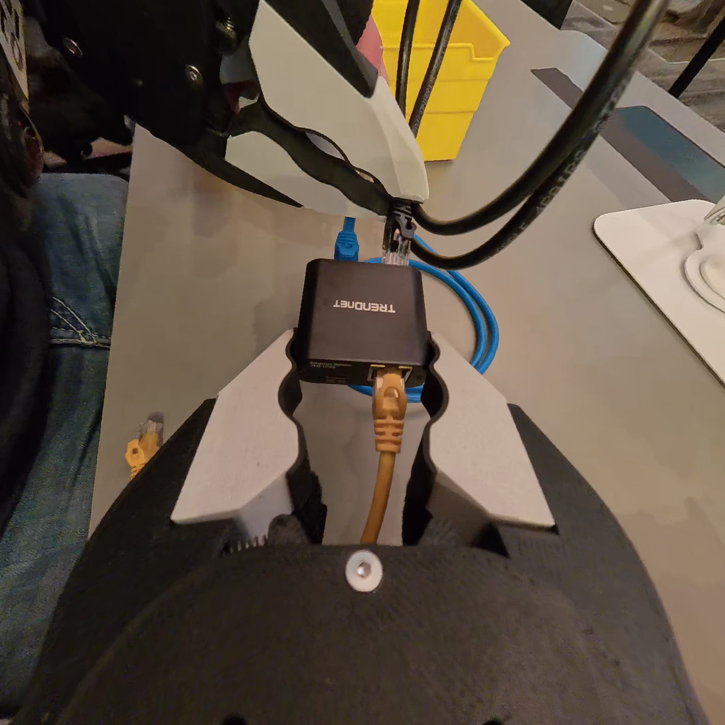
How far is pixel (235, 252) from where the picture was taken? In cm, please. 28.0 centimetres
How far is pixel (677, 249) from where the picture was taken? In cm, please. 30.3 centimetres
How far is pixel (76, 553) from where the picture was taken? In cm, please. 19.7 centimetres
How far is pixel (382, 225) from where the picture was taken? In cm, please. 30.6 centimetres
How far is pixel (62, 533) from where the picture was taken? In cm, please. 19.7 centimetres
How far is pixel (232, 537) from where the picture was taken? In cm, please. 6.0 centimetres
